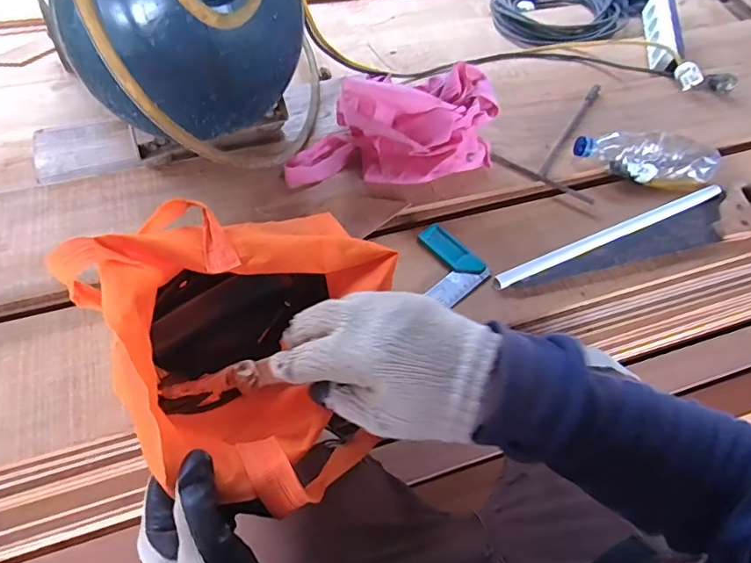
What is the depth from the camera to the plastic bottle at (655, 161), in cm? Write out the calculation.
Opposite edges: (574, 144), (718, 170)
Actual size across the view: about 23.6 cm
Apparent size = sqrt((718 - 574)^2 + (170 - 144)^2) = 146 px
Focal length: about 490 px
Depth = focal length * actual size / apparent size = 490 * 23.6 / 146 = 79.2 cm
